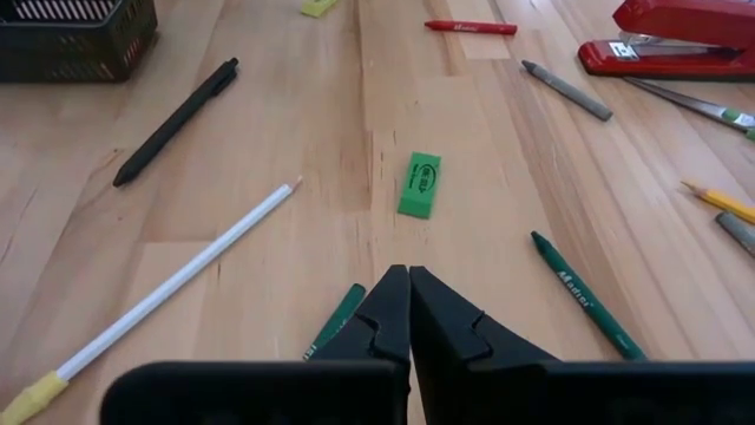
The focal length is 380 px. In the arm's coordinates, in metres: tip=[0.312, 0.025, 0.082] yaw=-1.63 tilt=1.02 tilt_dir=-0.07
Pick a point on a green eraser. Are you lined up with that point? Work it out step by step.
Green eraser: at (420, 187)
Spot straight below the gripper: (392, 373)
Gap right in the image ~ 0.020 m
Gap up in the image ~ 0.110 m
Image right, in the arm's axes = (cos(yaw), sin(yaw)) = (cos(-1.63), sin(-1.63)) = (-0.059, -0.998)
Image up, in the arm's axes = (-sin(yaw), cos(yaw)) = (0.998, -0.059)
Move = gap right * image right + gap up * image up = 0.020 * (-0.059, -0.998) + 0.110 * (0.998, -0.059) = (0.109, -0.026) m
Target = tip + move = (0.312, 0.025) + (0.109, -0.026) = (0.421, -0.001) m
Length of the move = sqrt(0.109**2 + (-0.026)**2) = 0.112 m
Lined up (within 0.02 m)? 0.112 >= 0.02, so no
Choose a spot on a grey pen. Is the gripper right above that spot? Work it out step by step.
Grey pen: at (566, 90)
Spot straight below the gripper: (392, 373)
Gap right in the image ~ 0.146 m
Gap up in the image ~ 0.218 m
Image right, in the arm's axes = (cos(yaw), sin(yaw)) = (cos(-1.63), sin(-1.63)) = (-0.059, -0.998)
Image up, in the arm's axes = (-sin(yaw), cos(yaw)) = (0.998, -0.059)
Move = gap right * image right + gap up * image up = 0.146 * (-0.059, -0.998) + 0.218 * (0.998, -0.059) = (0.209, -0.159) m
Target = tip + move = (0.312, 0.025) + (0.209, -0.159) = (0.521, -0.134) m
Length of the move = sqrt(0.209**2 + (-0.159)**2) = 0.263 m
Lined up (within 0.02 m)? 0.263 >= 0.02, so no
